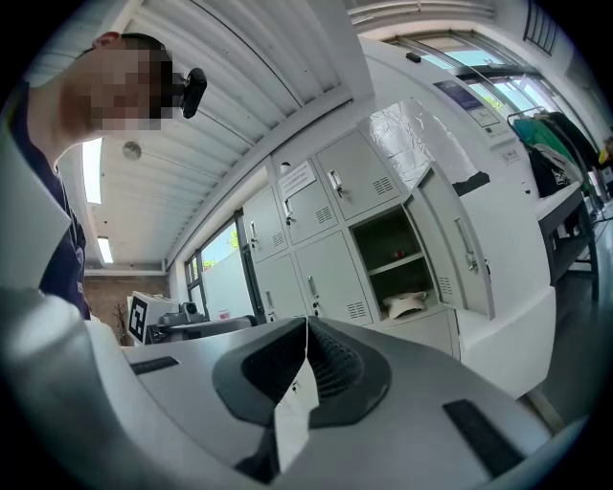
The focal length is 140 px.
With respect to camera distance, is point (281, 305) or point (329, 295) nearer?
point (329, 295)

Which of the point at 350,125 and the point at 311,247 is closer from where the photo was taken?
the point at 311,247

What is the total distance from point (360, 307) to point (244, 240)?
1.92m

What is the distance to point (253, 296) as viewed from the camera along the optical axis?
183.1cm

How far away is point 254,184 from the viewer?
1.76 metres

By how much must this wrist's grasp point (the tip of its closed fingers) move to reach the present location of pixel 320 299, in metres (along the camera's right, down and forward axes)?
(0.067, 0.194, 0.530)

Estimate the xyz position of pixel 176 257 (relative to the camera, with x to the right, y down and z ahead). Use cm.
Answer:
(-332.4, 33.0, 295.1)

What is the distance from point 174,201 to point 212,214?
0.70 m

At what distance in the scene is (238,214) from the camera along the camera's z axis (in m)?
2.13

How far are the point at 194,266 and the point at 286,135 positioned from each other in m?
3.46

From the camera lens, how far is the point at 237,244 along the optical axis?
2160 mm

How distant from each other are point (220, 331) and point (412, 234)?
35.88 inches

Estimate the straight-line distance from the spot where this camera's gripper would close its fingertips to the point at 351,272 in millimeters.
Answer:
515

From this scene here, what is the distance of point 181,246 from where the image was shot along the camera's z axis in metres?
2.63

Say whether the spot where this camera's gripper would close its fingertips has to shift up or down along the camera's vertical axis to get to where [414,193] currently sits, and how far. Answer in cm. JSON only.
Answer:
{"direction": "up", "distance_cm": 22.0}

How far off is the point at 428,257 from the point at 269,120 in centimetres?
187.2

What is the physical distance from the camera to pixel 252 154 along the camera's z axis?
1527mm

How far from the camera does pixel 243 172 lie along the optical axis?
5.396 feet

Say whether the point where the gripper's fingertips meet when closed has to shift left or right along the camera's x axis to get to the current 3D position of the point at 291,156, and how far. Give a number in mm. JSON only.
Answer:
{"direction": "left", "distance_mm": 157}

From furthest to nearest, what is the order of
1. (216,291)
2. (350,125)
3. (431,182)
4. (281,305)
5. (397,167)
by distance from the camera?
(216,291) → (350,125) → (281,305) → (397,167) → (431,182)

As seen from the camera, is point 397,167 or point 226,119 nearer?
point 397,167

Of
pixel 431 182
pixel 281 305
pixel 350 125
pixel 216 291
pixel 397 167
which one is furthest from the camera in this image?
pixel 216 291

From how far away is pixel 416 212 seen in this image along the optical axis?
0.44 meters

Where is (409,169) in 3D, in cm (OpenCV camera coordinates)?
(49.3, -36.4, 56.9)

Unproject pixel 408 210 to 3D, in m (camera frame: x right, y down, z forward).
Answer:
(0.391, -0.135, 0.486)

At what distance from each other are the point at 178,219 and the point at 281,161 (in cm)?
234.0

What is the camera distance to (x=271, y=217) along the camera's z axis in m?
0.82
